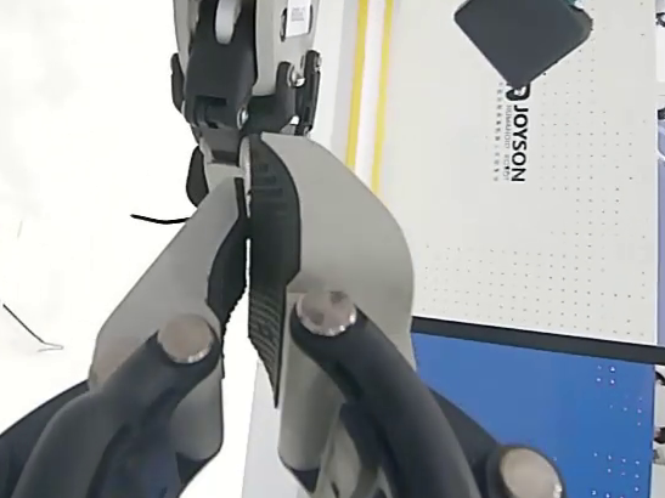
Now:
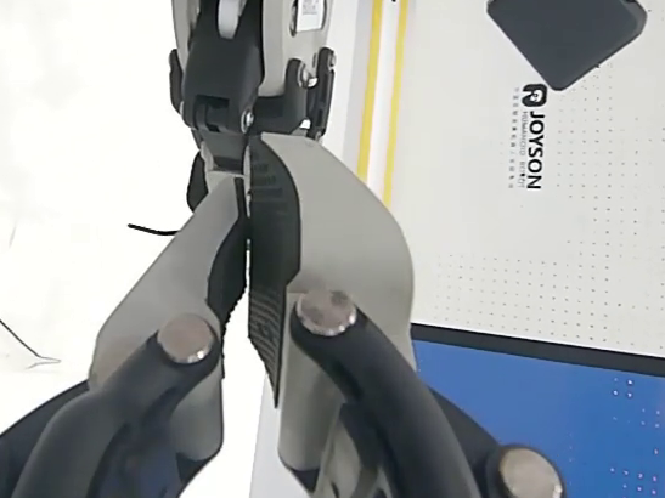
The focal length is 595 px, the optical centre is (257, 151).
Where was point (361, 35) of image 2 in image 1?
[348, 30]
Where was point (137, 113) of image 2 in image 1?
[133, 110]
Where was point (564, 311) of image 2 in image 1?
[550, 300]
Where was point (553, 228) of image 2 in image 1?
[538, 220]
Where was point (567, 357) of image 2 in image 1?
[552, 346]
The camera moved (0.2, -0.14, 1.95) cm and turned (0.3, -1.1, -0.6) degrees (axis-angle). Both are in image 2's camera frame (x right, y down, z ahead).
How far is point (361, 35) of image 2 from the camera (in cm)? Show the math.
Match in image 1: (348, 30)
Lens distortion: small
Without the rotation = (348, 30) rotated by (-0.3, 1.1, 0.6) degrees = (361, 34)
Disparity in y = 34 − 35 = -1 px, too small to triangulate
Depth by eye ≈ 219.2 cm
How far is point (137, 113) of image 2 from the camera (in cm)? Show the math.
Match in image 1: (133, 110)
Lens distortion: small
Without the rotation = (133, 110) rotated by (-0.3, 1.1, 0.6) degrees = (145, 112)
Disparity in x = 145 − 137 = 8 px, too small to triangulate
Depth by eye ≈ 45.5 cm
